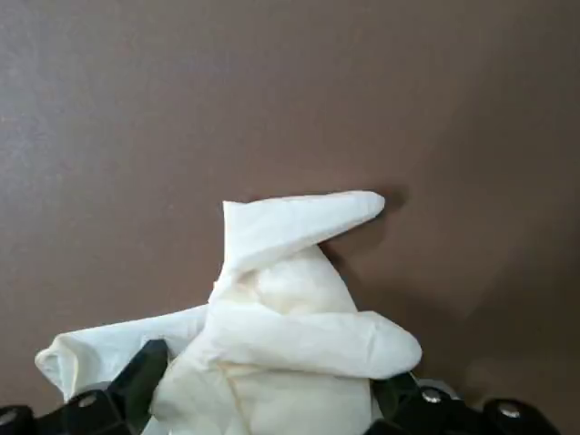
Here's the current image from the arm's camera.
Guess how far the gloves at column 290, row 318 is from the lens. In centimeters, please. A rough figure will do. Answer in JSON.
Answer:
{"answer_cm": 11}
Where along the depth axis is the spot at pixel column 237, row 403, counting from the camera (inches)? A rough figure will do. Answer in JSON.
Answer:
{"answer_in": 5}
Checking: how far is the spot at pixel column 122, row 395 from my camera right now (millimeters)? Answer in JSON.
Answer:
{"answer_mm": 106}
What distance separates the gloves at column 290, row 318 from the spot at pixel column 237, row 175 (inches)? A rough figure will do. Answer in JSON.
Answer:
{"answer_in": 2}
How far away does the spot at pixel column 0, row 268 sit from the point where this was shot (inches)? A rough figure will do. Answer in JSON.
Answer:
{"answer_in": 5}
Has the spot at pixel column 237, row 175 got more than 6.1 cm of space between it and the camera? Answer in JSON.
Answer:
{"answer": true}
